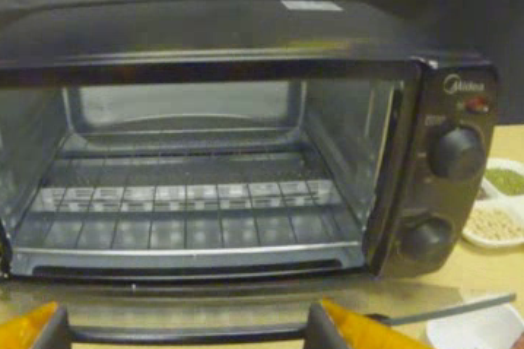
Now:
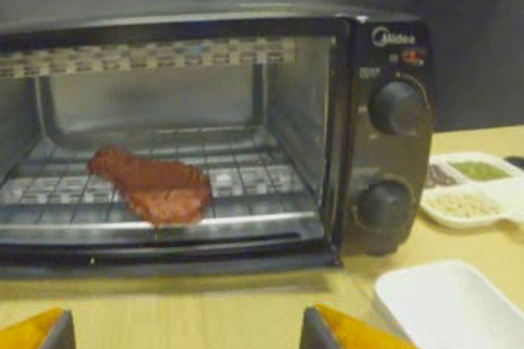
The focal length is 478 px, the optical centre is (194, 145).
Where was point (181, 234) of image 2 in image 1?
[222, 259]
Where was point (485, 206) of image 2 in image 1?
[513, 226]
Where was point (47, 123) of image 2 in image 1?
[75, 119]
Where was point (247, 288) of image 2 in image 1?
[284, 310]
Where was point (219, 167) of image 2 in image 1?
[257, 177]
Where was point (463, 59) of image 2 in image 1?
[495, 50]
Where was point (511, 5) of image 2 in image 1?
out of view
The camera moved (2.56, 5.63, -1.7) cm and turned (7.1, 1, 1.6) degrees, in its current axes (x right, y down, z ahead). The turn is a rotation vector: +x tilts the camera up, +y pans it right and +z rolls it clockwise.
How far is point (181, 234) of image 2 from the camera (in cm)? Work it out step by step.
In image 1: (222, 259)
Lens distortion: too large to triangulate
Depth by eye ≈ 31.1 cm
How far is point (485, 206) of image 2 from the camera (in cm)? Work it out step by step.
In image 1: (513, 226)
Lens distortion: too large to triangulate
Depth by eye ≈ 36.5 cm
